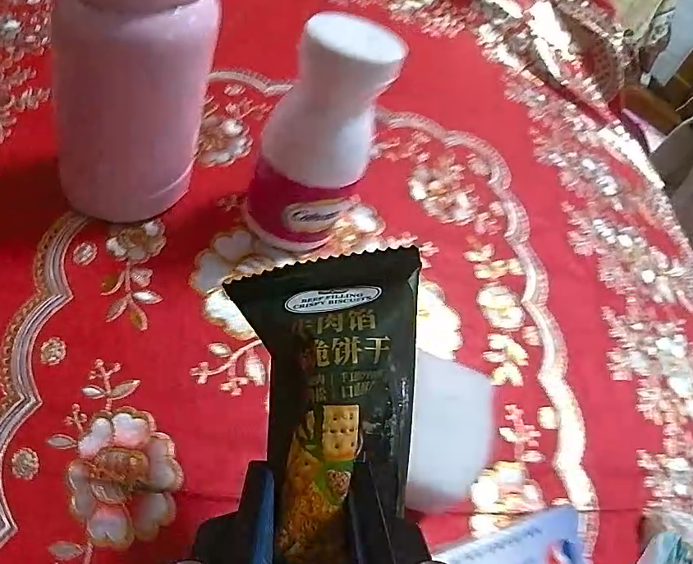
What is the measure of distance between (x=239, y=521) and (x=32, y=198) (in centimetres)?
20.8

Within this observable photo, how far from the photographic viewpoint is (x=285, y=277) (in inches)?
4.80

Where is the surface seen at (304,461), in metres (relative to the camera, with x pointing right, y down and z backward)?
(-0.009, 0.039, -0.107)

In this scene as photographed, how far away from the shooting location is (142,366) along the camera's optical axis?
187 mm

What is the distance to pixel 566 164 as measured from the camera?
430 millimetres

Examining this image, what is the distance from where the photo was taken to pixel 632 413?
271 mm

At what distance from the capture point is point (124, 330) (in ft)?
0.634

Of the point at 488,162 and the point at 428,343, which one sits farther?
the point at 488,162

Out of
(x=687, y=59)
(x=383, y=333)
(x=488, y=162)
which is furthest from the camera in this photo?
(x=687, y=59)

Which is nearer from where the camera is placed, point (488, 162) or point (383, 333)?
point (383, 333)

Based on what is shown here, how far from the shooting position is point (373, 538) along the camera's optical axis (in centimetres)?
8.6

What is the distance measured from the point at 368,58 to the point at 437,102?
9.78 inches

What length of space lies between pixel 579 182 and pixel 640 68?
2.852m

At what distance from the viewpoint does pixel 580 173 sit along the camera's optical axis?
0.432 m

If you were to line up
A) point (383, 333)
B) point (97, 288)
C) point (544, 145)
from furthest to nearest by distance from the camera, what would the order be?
1. point (544, 145)
2. point (97, 288)
3. point (383, 333)

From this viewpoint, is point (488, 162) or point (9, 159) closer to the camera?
point (9, 159)

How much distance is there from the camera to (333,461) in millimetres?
106

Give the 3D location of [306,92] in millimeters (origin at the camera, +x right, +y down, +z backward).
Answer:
(-14, -75, -191)

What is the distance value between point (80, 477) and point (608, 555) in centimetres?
24.7

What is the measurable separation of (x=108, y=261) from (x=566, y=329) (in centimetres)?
25.7

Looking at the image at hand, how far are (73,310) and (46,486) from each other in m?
0.076

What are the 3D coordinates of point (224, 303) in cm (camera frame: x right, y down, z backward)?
(-5.3, 0.9, -21.7)

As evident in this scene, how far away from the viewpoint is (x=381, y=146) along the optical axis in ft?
1.088
